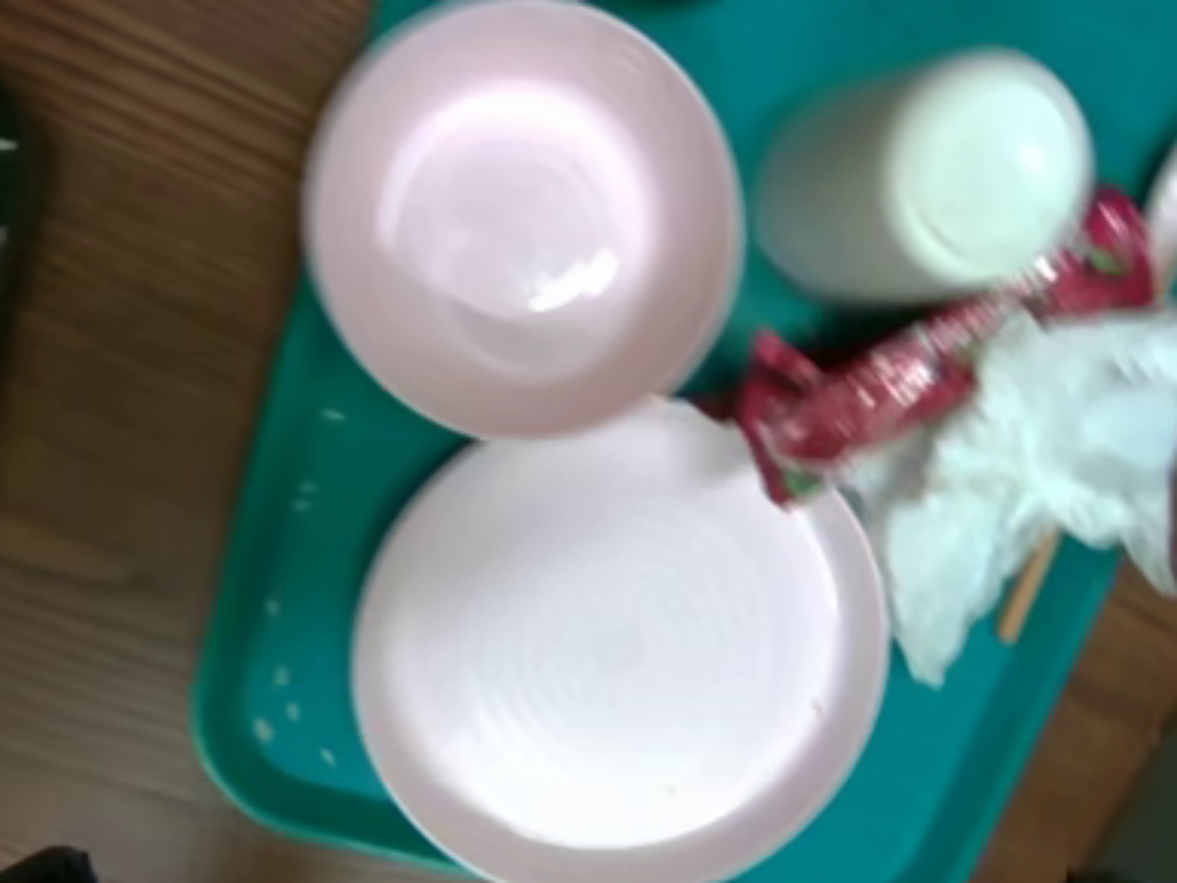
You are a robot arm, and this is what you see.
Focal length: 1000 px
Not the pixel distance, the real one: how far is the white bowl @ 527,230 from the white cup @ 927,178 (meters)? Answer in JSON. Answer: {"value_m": 0.124}
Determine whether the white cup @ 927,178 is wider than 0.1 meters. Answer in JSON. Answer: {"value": false}
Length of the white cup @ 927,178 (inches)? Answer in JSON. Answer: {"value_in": 3.8}
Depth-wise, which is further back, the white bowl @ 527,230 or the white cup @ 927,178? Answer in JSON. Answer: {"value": "white bowl"}
